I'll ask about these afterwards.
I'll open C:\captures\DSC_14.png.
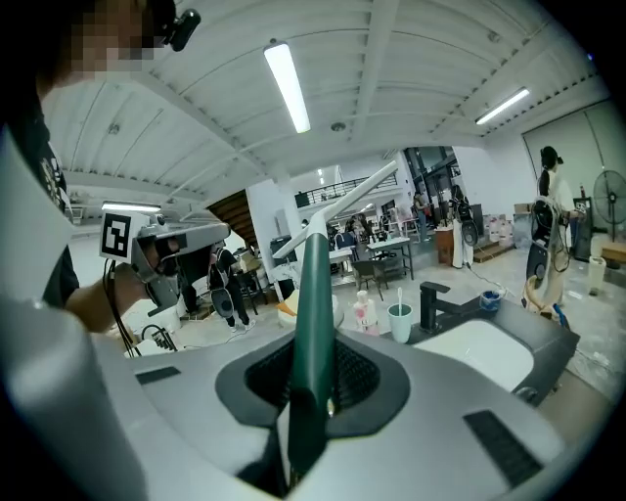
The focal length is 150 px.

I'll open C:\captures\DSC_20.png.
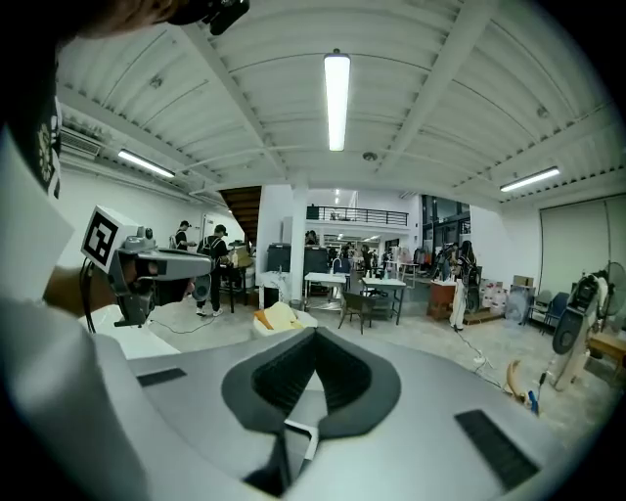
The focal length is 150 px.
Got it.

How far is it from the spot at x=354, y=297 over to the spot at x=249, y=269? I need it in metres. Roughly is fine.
2.4 m

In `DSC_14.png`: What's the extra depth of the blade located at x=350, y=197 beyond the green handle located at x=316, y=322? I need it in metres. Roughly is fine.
0.1 m

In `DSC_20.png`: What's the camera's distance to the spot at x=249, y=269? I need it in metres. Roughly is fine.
3.2 m

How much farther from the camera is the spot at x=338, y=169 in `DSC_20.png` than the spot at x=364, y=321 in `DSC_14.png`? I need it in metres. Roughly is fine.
2.3 m

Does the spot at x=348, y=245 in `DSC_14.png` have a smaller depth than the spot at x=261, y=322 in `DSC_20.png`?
no

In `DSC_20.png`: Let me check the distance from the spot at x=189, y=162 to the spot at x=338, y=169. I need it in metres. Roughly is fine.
3.0 m

